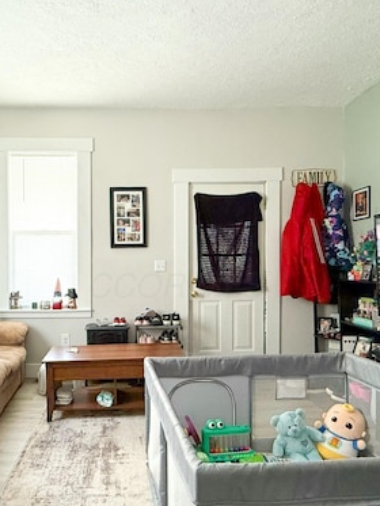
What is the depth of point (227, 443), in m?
1.984
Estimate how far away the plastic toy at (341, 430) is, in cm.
194.4
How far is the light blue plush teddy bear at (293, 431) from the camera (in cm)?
196.8
